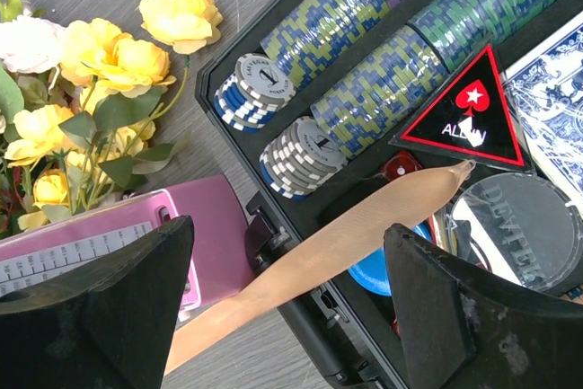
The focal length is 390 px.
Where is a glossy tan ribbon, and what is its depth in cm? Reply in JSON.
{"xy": [410, 199], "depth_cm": 18.7}
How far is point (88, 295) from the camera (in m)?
0.076
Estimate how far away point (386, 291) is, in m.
0.212
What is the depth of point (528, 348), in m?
0.058
